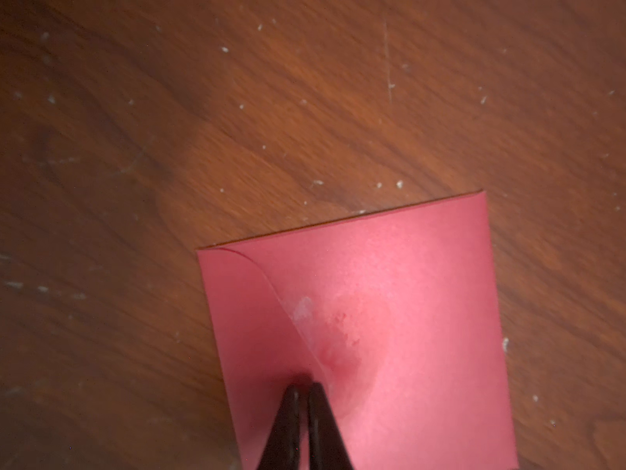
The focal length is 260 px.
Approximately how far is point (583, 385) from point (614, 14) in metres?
0.143

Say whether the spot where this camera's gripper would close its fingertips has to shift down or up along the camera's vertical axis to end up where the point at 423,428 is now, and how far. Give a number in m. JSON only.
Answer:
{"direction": "down", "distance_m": 0.018}

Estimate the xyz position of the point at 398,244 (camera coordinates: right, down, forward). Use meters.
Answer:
(0.032, 0.004, 0.099)

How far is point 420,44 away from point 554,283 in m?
0.104

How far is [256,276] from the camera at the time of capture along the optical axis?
9.2 cm

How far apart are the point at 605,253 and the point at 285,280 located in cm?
13.6

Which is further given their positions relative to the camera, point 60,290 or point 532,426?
point 532,426

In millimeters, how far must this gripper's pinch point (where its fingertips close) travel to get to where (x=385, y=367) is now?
31

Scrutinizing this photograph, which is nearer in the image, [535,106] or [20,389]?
[20,389]

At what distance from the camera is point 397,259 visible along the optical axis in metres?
0.099

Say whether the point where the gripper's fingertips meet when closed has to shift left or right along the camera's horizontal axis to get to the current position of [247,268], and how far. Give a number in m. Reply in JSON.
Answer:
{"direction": "left", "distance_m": 0.021}

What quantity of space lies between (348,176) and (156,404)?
10.1cm

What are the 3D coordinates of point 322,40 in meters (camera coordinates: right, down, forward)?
(0.003, -0.063, 0.093)

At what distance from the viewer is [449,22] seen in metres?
0.100

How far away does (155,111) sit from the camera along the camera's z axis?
86 millimetres

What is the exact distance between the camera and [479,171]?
104 millimetres

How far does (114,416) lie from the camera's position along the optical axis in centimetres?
8.8

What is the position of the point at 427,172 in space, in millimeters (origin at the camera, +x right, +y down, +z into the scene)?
(43, -22, 101)

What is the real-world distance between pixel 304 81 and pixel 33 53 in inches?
3.30

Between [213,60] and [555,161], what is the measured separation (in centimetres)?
13.4

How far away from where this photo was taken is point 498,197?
0.347ft

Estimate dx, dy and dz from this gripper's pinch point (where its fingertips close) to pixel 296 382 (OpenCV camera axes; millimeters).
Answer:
(-4, -3, 1)

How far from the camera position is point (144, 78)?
3.34 inches

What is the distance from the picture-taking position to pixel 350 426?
0.098 meters

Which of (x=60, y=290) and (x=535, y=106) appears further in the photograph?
(x=535, y=106)
